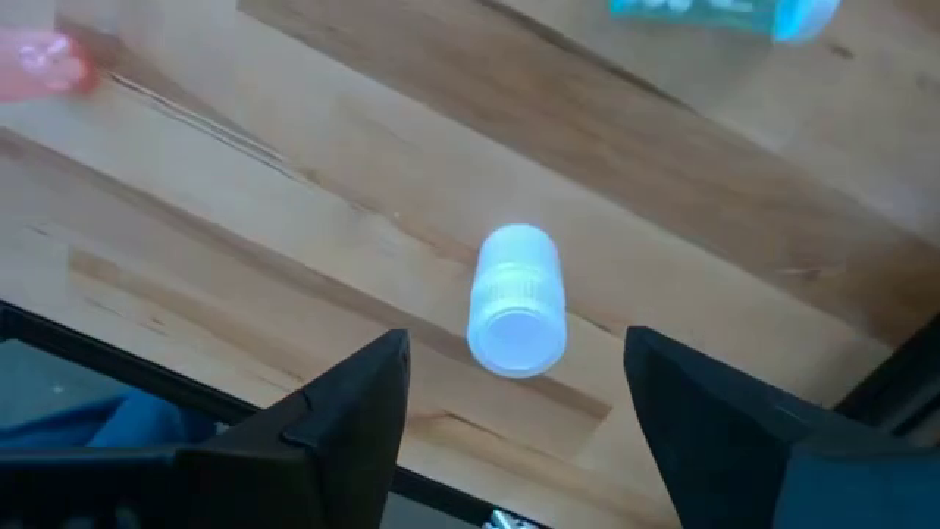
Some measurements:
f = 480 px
1. If this photo were rotated 90 degrees clockwise, would the white bottle at (x=517, y=328) end up below or above the pink-capped bottle at (x=47, y=68)?
A: below
B: above
A
2. In a horizontally flipped print of this photo, which half, right or left, should you tell a friend to check for the pink-capped bottle at (x=47, y=68)?
A: right
B: left
A
3. If a banner gradually covered the image from the top down, which of the white bottle at (x=517, y=328) or the pink-capped bottle at (x=47, y=68) would be hidden first?
A: the pink-capped bottle
B: the white bottle
A
